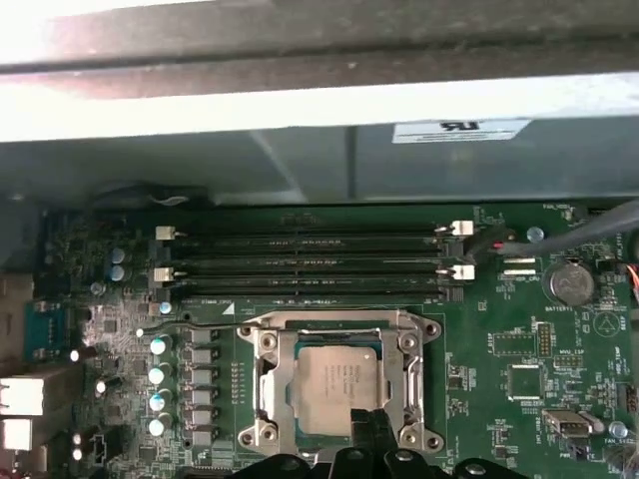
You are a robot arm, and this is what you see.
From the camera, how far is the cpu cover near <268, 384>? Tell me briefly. Maybe 18.5 centimetres.
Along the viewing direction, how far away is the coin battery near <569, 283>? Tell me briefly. 18.7 centimetres from the camera.
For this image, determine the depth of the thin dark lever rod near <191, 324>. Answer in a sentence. It's about 20.1 centimetres away.
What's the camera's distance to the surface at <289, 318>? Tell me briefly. About 20.1 centimetres from the camera.
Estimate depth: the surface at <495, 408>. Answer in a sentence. It's 19.3 centimetres away.
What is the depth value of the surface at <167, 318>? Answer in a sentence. It's roughly 20.8 centimetres from the lens.
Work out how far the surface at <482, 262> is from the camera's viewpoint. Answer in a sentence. The surface at <482, 262> sits about 19.6 centimetres away.
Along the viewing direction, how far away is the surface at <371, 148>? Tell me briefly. Around 10.8 centimetres.
